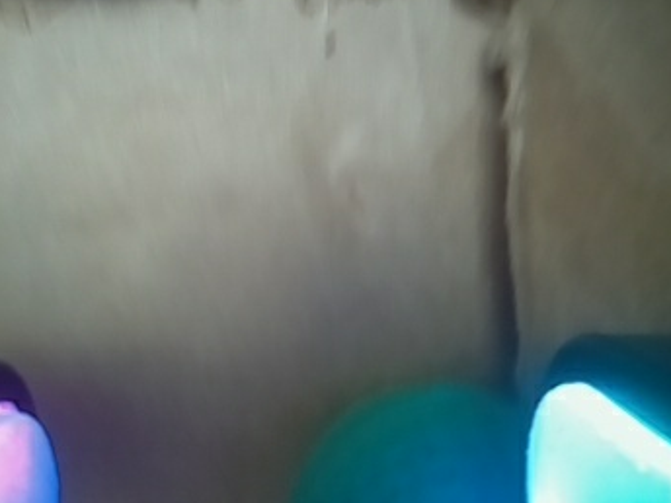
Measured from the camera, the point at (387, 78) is 0.10 meters away.
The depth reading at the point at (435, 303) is 0.11 meters.
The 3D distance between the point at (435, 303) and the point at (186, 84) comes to 0.05 meters.
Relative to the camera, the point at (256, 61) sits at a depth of 0.10 meters.
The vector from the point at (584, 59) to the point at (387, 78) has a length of 0.03 meters.
